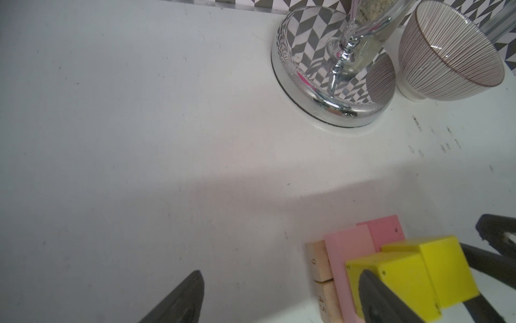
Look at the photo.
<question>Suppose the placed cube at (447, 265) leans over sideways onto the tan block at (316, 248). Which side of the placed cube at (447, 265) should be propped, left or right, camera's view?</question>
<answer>left</answer>
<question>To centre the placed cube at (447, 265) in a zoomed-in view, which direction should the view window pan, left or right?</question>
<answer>right</answer>
